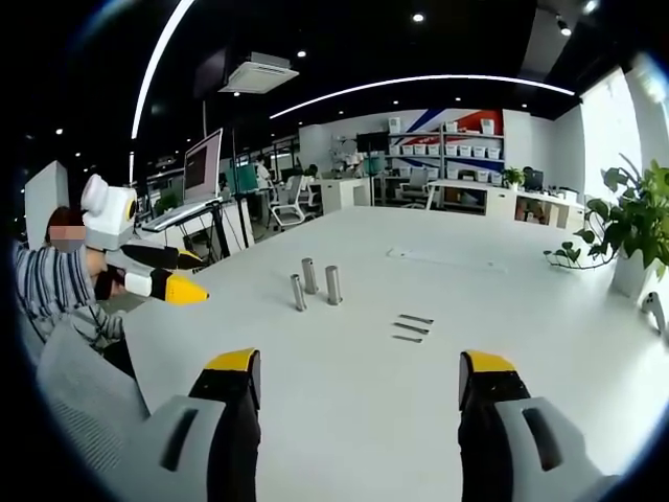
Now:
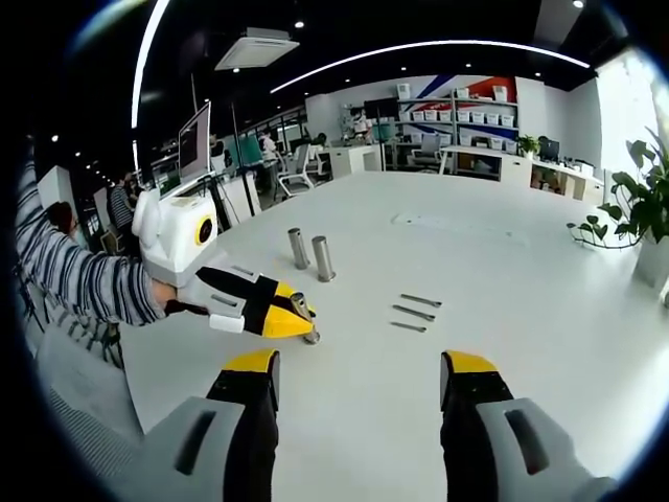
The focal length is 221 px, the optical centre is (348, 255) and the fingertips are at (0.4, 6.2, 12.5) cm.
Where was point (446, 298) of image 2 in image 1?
[438, 317]
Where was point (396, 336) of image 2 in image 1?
[397, 348]
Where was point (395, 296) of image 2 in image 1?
[395, 316]
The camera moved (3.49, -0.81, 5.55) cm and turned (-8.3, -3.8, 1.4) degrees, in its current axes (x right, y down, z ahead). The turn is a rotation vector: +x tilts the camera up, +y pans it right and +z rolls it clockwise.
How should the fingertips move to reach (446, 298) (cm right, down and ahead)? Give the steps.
Match in image 1: (438, 317)
Lens distortion: too large to triangulate
Estimated depth: about 25.5 cm
Right of the camera: about 12.3 cm
Down from the camera: about 5.4 cm
From the fingertips = (right, down, depth) - fingertips = (12.3, 5.4, 25.5) - (0.4, 6.2, 12.5) = (11.9, -0.8, 13.0) cm
Is that point where the fingertips would close? no
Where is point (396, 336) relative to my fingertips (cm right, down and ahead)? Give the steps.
Match in image 1: (397, 348)
Lens distortion: too large to triangulate
Estimated depth: about 21.9 cm
Right of the camera: about 5.0 cm
Down from the camera: about 8.5 cm
From the fingertips = (right, down, depth) - fingertips = (5.0, 8.5, 21.9) - (0.4, 6.2, 12.5) = (4.6, 2.3, 9.4) cm
Is that point where the fingertips would close? no
